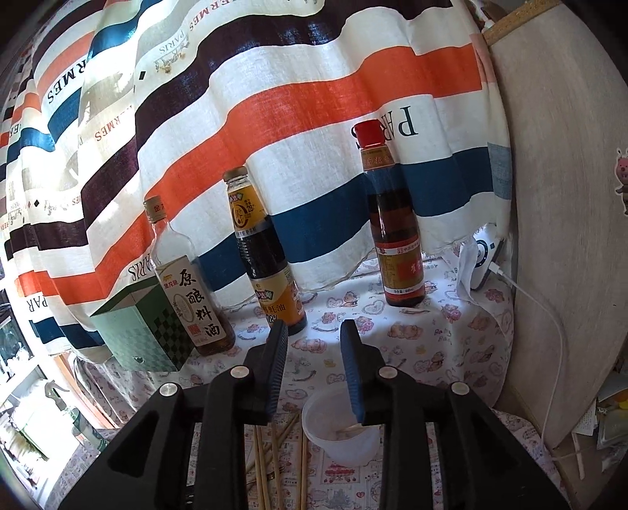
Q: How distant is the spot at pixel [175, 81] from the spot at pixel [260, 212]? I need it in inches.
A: About 10.1 inches, straight-line.
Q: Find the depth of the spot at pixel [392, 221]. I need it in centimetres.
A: Roughly 29.4 centimetres.
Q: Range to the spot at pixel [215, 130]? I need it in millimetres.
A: Looks like 278 millimetres.
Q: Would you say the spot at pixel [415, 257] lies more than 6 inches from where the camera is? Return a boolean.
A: True
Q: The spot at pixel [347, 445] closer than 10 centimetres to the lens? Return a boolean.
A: False
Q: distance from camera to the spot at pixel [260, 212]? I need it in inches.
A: About 11.7 inches.
